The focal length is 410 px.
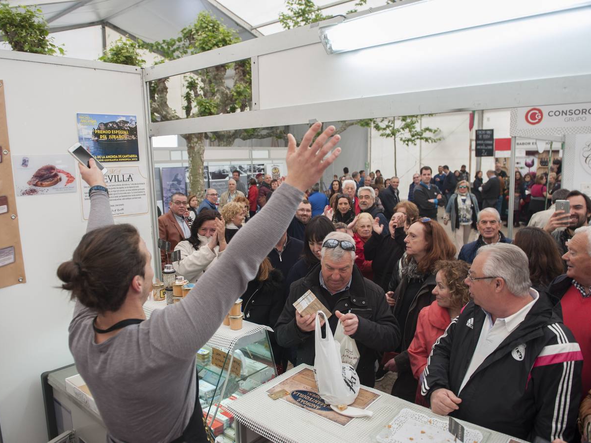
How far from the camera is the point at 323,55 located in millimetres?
2864

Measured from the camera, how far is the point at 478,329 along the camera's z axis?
6.65 ft

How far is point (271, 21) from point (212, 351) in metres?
11.9

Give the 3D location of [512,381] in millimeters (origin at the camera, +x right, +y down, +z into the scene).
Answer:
(955, 705, 1814)

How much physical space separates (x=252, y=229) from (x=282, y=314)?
170 centimetres

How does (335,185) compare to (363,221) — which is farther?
(335,185)

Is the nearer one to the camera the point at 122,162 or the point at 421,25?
the point at 421,25

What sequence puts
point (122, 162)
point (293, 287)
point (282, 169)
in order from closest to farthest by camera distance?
point (293, 287) < point (122, 162) < point (282, 169)

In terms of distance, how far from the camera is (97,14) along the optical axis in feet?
31.4

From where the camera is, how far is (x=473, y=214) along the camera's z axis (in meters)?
8.85

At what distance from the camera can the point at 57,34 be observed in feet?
29.8

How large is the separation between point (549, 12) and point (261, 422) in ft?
8.15

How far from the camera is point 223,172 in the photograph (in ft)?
40.5

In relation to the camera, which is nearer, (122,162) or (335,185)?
(122,162)

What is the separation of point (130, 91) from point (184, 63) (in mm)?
542

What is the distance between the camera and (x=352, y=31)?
8.60ft

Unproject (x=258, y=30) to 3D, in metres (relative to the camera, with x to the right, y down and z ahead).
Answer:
(-1.18, -6.10, 13.04)

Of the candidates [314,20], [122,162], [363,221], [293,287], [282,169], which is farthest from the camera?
[282,169]

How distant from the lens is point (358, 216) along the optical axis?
188 inches

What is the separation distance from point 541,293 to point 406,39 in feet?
5.38

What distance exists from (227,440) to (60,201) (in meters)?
2.13

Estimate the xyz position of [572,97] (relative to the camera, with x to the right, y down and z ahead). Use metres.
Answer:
(1.41, -0.63, 2.11)

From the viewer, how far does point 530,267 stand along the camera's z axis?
297cm
